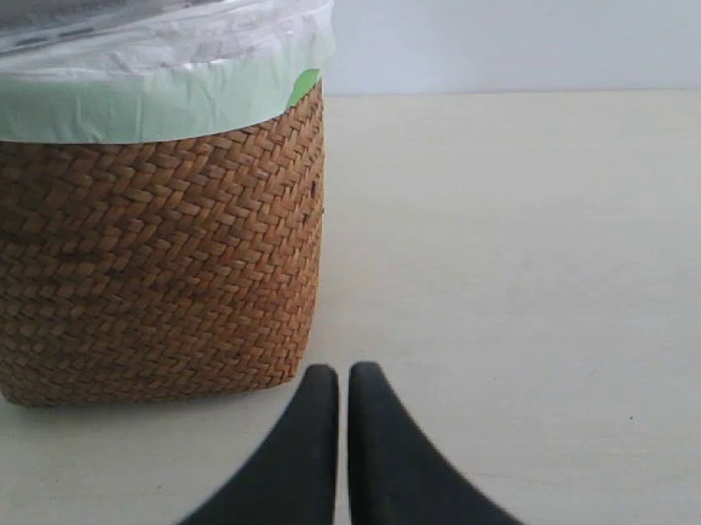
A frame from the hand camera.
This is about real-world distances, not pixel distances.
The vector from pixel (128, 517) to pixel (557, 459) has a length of 8 inches.
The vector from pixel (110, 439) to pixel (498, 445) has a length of 8 inches.
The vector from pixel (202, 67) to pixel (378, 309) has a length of 8 inches.
